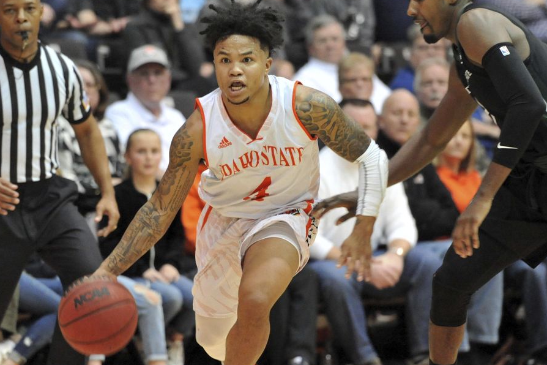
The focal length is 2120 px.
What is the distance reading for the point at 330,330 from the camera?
14.6 metres

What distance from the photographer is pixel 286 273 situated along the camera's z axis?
8908 millimetres

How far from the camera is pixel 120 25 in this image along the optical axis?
18.6 m

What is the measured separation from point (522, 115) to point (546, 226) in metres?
0.94

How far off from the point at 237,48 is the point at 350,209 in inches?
42.4

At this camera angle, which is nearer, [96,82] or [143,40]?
[96,82]

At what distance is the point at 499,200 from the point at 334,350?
231 inches

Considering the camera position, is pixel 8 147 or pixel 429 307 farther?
pixel 429 307

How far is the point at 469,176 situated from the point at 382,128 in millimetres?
794

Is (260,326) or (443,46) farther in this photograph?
(443,46)

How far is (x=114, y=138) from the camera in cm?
1524

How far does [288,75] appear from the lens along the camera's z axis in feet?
56.7

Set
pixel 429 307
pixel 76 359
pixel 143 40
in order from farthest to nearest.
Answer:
pixel 143 40 → pixel 429 307 → pixel 76 359

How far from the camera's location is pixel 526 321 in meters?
15.5

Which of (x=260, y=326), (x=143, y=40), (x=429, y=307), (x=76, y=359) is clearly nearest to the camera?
(x=260, y=326)

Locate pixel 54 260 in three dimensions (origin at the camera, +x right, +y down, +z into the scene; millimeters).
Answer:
(-1124, 400, 10831)

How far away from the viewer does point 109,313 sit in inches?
351

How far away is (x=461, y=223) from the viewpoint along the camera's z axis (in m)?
8.56

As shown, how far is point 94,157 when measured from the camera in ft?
36.9

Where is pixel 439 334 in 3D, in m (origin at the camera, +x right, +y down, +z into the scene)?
(0.74, 0.68, 9.42)

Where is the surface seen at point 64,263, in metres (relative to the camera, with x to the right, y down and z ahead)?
(-1.06, 0.41, 10.75)

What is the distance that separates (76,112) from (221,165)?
214cm

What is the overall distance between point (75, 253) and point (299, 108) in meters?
1.99
